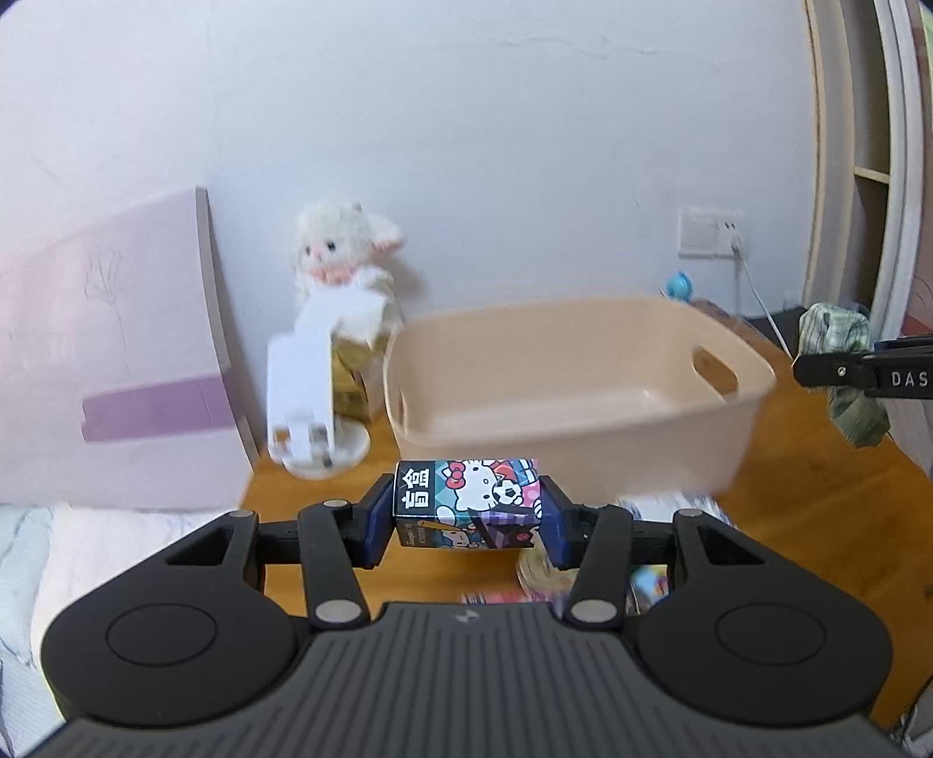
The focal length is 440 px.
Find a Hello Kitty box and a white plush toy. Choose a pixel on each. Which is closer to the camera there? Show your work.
Hello Kitty box: pixel (467, 502), depth ≈ 13.4 cm
White plush toy: pixel (344, 263), depth ≈ 54.1 cm
Comparison: 13.4 < 54.1
Answer: Hello Kitty box
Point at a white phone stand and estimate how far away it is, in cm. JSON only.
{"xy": [309, 397], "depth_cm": 37.8}
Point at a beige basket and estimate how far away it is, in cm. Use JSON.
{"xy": [583, 409], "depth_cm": 45.9}
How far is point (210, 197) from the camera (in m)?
0.556
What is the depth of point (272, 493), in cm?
37.9
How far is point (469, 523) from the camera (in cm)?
13.0
